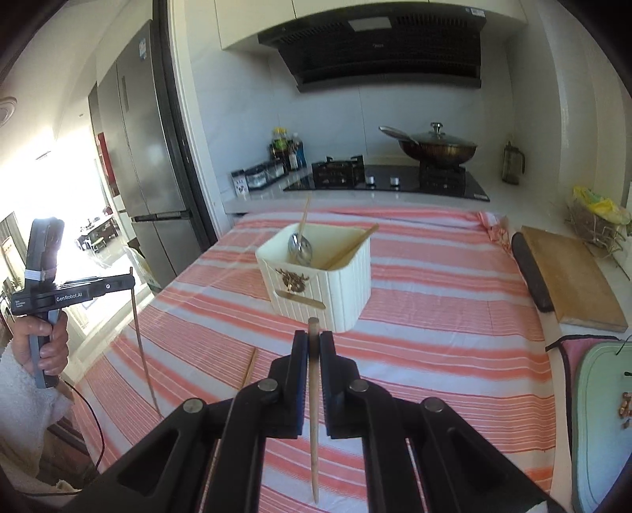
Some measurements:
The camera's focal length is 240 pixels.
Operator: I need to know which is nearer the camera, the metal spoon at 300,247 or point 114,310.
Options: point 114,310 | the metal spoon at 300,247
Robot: the metal spoon at 300,247
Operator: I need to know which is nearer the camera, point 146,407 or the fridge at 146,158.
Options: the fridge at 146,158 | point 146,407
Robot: point 146,407
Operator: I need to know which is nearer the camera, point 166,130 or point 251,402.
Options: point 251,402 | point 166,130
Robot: point 251,402
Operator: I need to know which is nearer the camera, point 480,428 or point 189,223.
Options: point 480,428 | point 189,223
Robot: point 480,428
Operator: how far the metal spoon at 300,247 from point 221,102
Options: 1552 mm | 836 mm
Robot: 836 mm
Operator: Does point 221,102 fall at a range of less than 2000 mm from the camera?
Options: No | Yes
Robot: Yes
